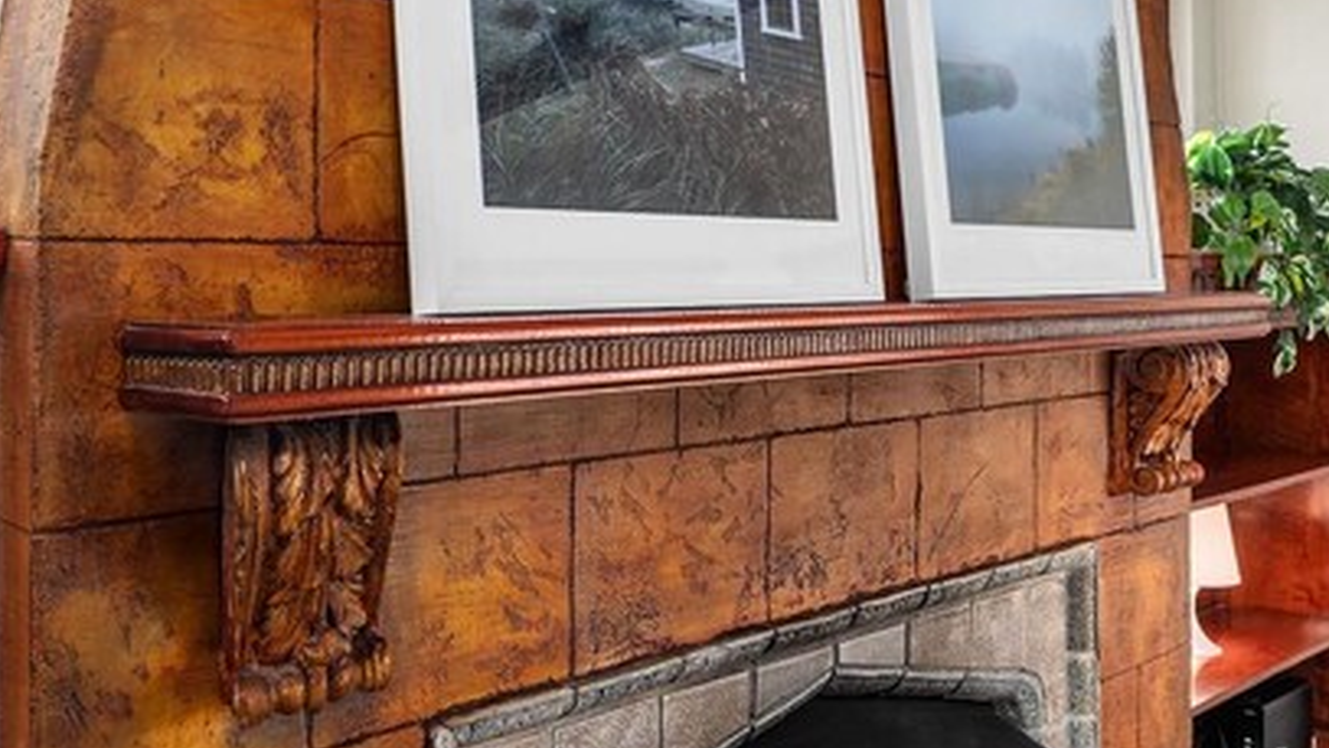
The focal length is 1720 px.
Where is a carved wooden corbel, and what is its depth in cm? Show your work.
Location: (308, 560)
Endpoints: (288, 713), (324, 419)
Span in pixels = √((324 − 288)² + (713 − 419)²) = 296 px
Actual span ≈ 31.1 cm
Distance = focal length × actual span ÷ span in pixels = 1720 × 31.1 ÷ 296 = 180.7 cm
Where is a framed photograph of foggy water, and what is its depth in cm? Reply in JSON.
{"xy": [1013, 89], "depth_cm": 280.1}
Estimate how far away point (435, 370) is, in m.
1.76
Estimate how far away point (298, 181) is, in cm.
193.2
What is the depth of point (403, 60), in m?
1.97
